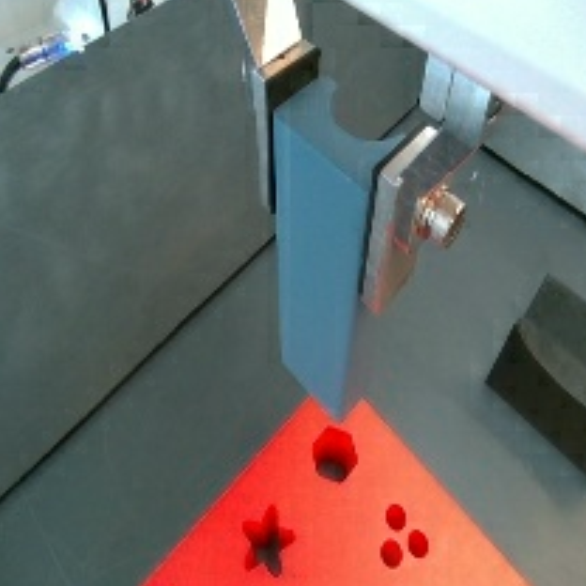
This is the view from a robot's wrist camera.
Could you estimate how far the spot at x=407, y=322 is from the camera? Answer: 0.451 m
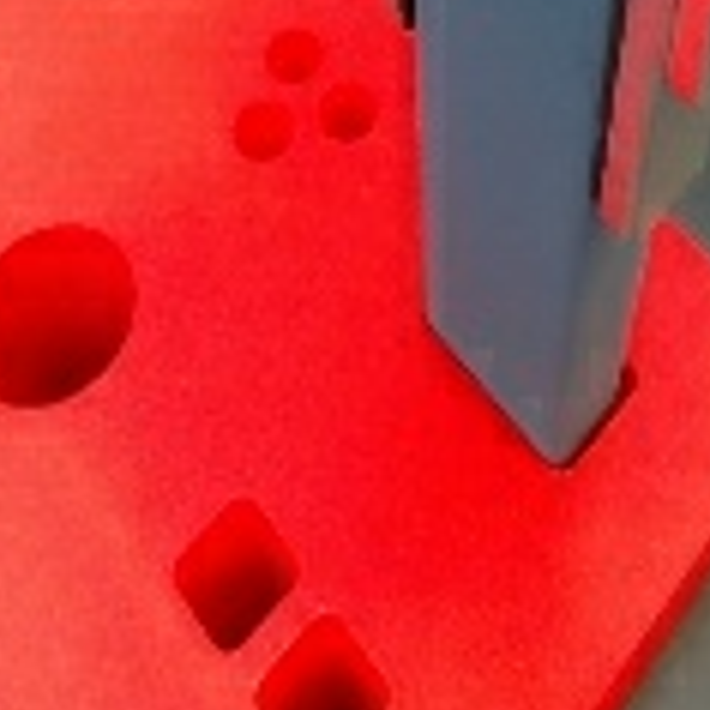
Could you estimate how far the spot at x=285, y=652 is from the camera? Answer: 0.173 m
